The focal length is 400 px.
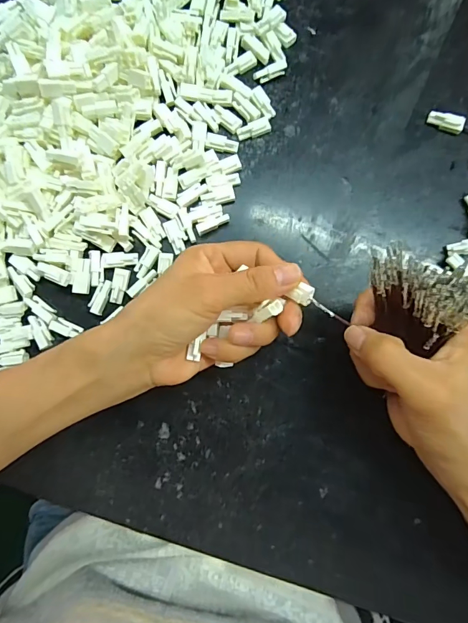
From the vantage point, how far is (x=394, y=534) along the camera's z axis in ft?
0.951

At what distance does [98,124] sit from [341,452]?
0.967 ft

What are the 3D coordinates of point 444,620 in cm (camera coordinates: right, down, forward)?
(13.4, 19.8, 28.3)

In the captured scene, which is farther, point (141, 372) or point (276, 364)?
point (276, 364)

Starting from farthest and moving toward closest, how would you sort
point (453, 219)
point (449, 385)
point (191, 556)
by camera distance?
1. point (191, 556)
2. point (453, 219)
3. point (449, 385)

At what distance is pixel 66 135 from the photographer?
0.271 m

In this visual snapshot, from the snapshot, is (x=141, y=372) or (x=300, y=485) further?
(x=300, y=485)

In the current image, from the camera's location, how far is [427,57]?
1.006 feet

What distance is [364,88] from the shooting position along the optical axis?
30.4 centimetres

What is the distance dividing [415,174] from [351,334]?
153 mm

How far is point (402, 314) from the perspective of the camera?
0.222 m

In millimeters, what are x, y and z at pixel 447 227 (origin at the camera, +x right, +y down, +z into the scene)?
(157, -64, 300)

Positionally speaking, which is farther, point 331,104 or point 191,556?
point 191,556

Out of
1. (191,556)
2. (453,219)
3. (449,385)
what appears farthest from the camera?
(191,556)

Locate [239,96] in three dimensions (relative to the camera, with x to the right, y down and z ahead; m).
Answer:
(0.004, -0.162, 0.288)

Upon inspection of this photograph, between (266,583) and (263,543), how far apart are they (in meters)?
0.108

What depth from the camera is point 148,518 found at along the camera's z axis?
28.0 centimetres

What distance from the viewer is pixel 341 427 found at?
293 millimetres

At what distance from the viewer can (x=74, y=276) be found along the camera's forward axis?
10.79 inches

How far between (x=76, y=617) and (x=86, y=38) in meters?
0.380

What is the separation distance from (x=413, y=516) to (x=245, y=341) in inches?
6.98

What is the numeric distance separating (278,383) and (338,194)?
147 millimetres

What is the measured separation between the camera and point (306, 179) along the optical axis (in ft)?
0.973
